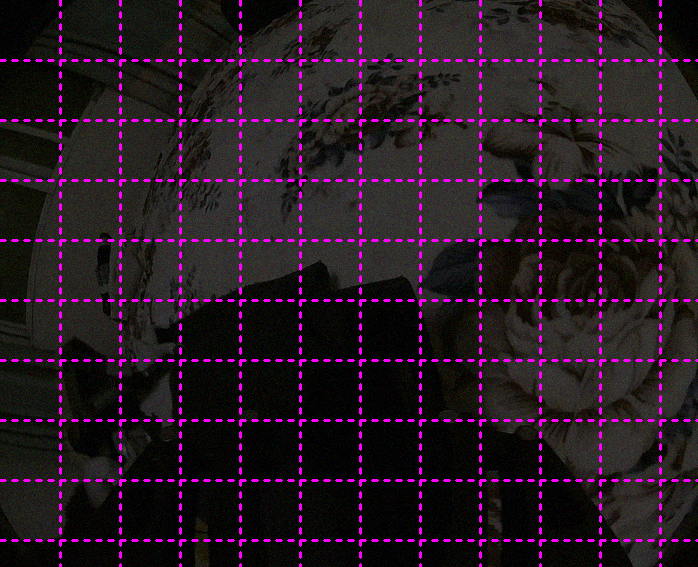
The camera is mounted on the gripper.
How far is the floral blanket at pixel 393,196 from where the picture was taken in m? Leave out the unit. 0.244
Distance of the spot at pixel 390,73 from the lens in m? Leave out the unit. 0.272
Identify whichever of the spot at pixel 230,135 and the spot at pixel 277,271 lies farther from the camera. spot at pixel 230,135
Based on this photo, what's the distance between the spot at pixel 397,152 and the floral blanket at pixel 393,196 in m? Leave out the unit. 0.054
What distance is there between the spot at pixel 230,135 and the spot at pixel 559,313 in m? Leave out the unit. 0.647
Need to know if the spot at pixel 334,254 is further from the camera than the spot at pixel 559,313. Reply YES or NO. YES
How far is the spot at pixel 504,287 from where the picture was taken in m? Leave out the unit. 0.179
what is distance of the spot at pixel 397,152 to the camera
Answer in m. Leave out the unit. 0.249
